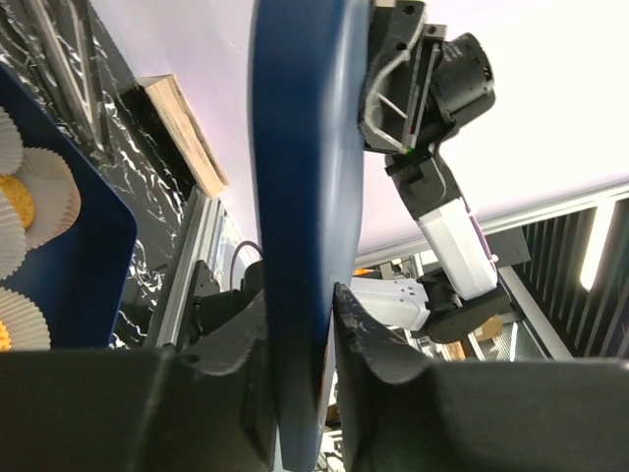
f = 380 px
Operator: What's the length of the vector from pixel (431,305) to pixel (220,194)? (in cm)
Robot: 46.6 cm.
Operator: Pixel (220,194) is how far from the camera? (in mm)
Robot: 774 mm.
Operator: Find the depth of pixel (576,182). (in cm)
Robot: 85.2 cm.
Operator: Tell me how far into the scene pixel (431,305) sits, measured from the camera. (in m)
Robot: 0.535 m.
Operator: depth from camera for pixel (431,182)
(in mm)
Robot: 378 mm.
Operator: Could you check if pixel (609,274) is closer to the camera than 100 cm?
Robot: No.
